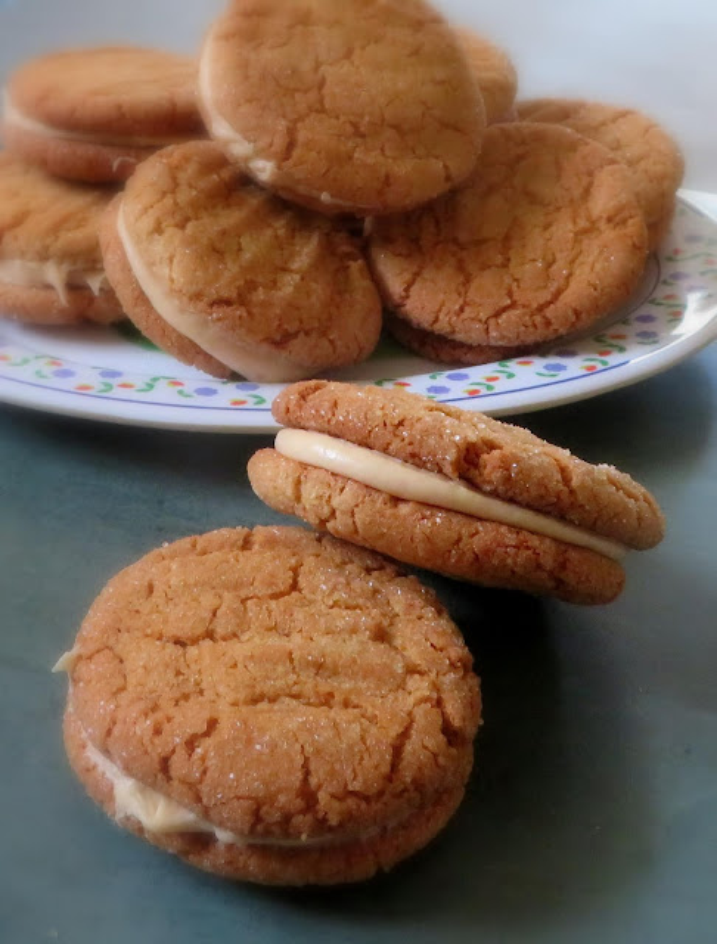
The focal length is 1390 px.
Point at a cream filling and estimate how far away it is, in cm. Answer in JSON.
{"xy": [428, 488], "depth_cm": 22.4}
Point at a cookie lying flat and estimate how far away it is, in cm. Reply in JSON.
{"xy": [273, 705], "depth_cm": 20.8}
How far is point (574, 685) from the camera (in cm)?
24.1
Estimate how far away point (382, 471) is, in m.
0.226
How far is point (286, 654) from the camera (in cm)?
21.6
